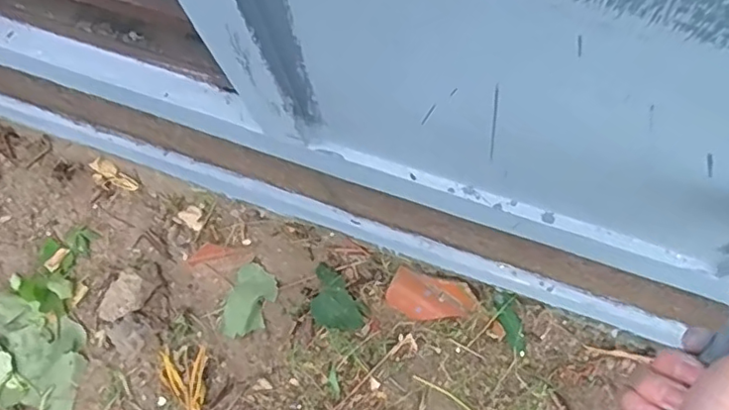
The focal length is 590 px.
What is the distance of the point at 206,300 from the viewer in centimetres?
119.4

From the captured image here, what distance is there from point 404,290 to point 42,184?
2.646ft

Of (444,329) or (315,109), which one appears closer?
(315,109)

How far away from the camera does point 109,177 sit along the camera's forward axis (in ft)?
4.066

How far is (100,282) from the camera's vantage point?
1191 mm

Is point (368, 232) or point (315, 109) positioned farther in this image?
point (368, 232)

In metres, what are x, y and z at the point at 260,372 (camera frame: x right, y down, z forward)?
(-0.201, 0.323, 1.139)

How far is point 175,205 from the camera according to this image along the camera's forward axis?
122.6 cm

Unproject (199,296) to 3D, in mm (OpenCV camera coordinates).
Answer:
(-332, 185, 1194)

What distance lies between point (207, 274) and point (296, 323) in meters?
0.214

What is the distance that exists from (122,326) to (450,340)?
642 millimetres

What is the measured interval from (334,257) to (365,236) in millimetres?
194

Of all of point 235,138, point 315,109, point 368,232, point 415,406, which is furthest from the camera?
point 415,406

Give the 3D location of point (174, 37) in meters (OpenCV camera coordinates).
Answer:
(-0.192, -0.170, 0.601)

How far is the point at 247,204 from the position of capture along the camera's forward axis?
46.57 inches

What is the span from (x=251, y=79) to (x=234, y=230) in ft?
2.444

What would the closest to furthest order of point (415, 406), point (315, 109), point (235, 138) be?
point (315, 109)
point (235, 138)
point (415, 406)

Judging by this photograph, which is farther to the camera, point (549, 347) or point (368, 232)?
point (549, 347)

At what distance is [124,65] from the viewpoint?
2.077 ft

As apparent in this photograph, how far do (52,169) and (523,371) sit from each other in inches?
41.36

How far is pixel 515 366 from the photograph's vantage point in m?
1.104

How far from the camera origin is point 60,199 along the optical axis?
1.237 metres

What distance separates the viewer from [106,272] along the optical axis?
1.191 meters
